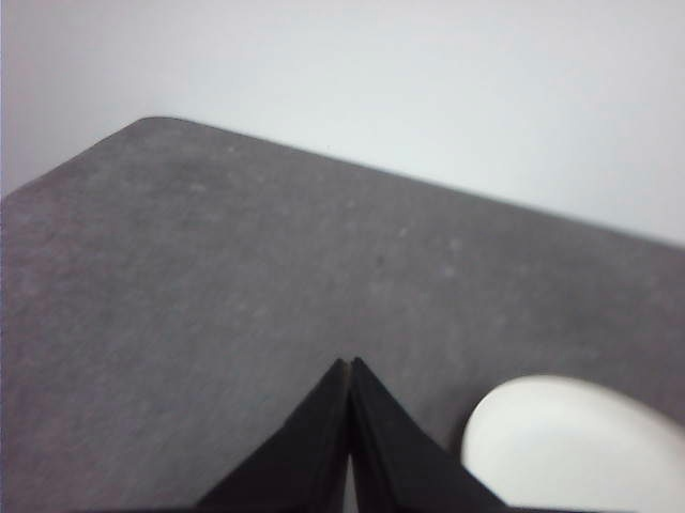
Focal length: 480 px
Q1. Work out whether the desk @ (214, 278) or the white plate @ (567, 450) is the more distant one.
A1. desk

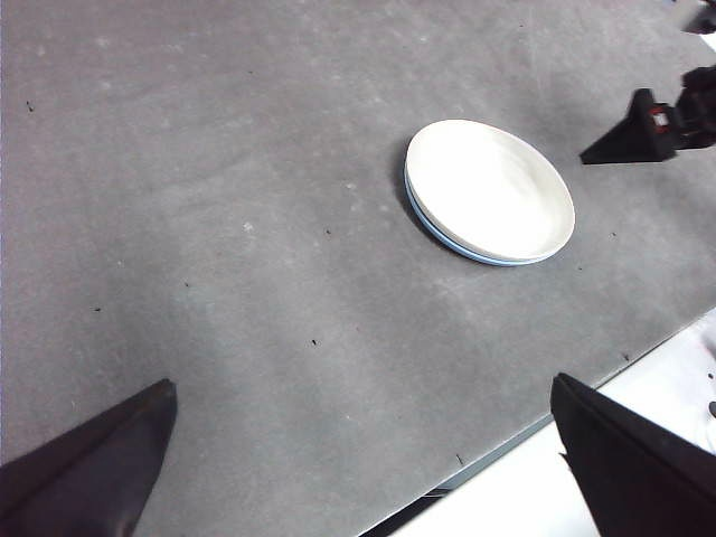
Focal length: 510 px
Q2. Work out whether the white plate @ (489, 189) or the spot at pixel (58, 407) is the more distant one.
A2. white plate @ (489, 189)

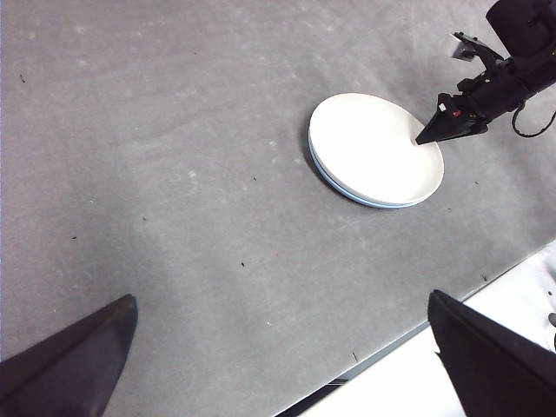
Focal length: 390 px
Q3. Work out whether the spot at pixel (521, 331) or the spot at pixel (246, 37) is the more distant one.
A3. spot at pixel (246, 37)

